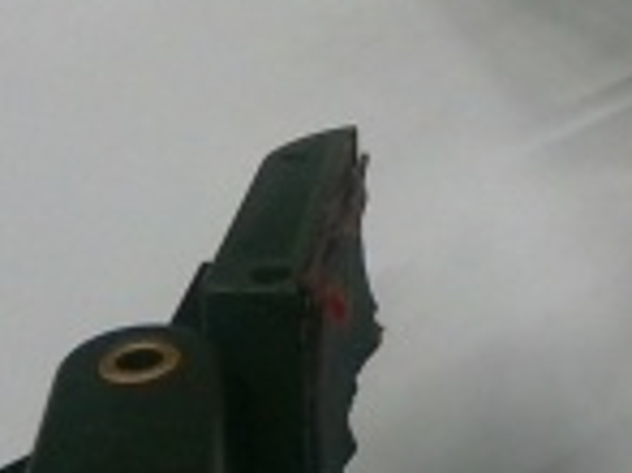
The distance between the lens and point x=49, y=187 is 18.5 cm.
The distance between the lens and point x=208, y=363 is 7.3 cm.
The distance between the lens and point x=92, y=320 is 16.2 cm.
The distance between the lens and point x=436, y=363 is 14.7 cm.
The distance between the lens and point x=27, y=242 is 17.6 cm.
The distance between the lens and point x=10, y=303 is 16.6 cm.
